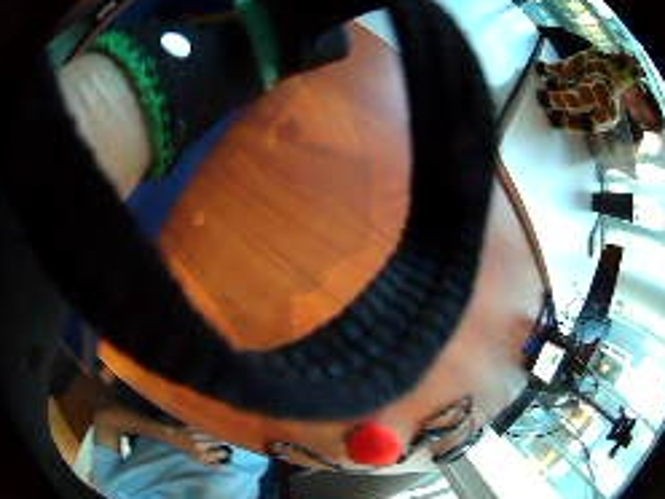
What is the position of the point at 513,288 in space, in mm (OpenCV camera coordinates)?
(329, 67, 281)

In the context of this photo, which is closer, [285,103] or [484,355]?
[285,103]

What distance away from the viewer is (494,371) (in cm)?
32.6

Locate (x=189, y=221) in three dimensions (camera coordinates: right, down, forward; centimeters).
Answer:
(-14.5, -3.0, 17.8)

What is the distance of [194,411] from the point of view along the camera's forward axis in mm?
218

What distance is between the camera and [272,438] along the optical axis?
0.249 meters

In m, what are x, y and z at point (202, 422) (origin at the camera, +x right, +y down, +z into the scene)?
(-0.218, 0.281, 0.224)

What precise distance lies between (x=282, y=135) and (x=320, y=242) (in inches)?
4.47

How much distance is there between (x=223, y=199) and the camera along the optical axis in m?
0.181

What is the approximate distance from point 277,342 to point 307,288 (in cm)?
7.6

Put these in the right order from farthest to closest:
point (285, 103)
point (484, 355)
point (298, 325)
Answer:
point (484, 355), point (298, 325), point (285, 103)

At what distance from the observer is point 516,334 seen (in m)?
0.314

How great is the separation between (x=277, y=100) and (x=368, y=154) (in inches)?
4.28

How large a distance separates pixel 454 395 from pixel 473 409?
15.3 centimetres

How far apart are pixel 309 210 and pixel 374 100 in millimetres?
141

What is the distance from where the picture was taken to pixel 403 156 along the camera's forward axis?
0.672 feet

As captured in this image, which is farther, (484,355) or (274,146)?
(484,355)

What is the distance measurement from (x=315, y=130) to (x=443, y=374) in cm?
40.9

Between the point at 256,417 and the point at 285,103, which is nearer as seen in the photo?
the point at 285,103

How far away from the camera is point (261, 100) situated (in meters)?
0.169

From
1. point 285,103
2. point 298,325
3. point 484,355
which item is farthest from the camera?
point 484,355

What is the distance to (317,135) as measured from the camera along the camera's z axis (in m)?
0.186

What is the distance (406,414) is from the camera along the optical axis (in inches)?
11.44
